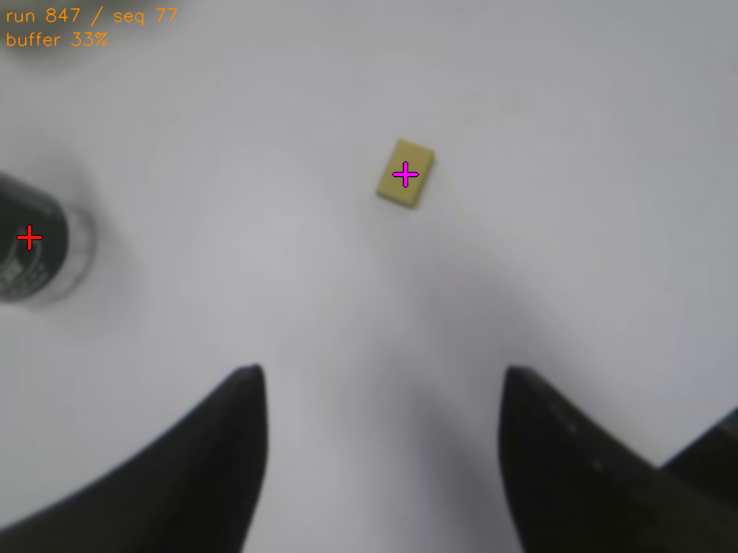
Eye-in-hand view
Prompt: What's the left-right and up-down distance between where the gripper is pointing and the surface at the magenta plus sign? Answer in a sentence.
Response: Correction is 0.015 metres to the right and 0.011 metres up.

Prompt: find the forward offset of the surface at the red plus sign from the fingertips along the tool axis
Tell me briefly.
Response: 0.135 metres or so.

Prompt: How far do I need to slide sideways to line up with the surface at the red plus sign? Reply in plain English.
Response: Roughly 0.151 metres to the left for the surface at the red plus sign.

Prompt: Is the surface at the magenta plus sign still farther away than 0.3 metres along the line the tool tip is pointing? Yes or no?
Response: No

